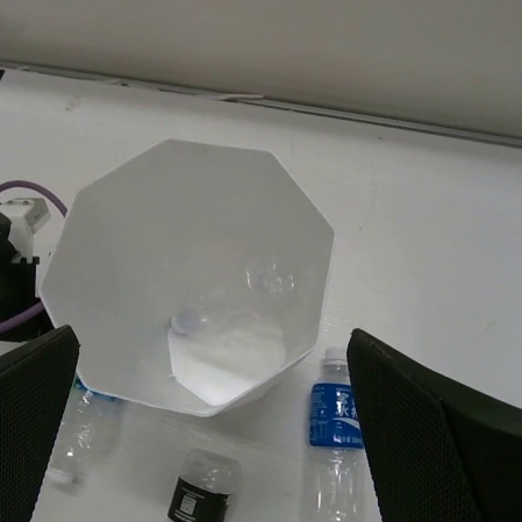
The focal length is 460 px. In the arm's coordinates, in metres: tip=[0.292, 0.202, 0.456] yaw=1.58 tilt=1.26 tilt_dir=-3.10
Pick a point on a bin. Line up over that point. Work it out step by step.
Bin: pixel (119, 267)
Going straight down, the gripper lands at: (247, 401)
Gap right in the image ≈ -0.127 m
Gap up in the image ≈ 0.134 m
Image right, in the arm's axes = (cos(yaw), sin(yaw)) = (cos(1.58), sin(1.58)) = (-0.009, 1.000)
Image up, in the arm's axes = (-sin(yaw), cos(yaw)) = (-1.000, -0.009)
Move = gap right × image right + gap up × image up = -0.127 × (-0.009, 1.000) + 0.134 × (-1.000, -0.009) = (-0.133, -0.128) m
Target = tip + move = (0.292, 0.202) + (-0.133, -0.128) = (0.159, 0.074) m
Length of the move = √((-0.133)² + (-0.128)²) = 0.185 m
Lined up to begin with (within 0.02 m)? 0.185 ≥ 0.02, so no
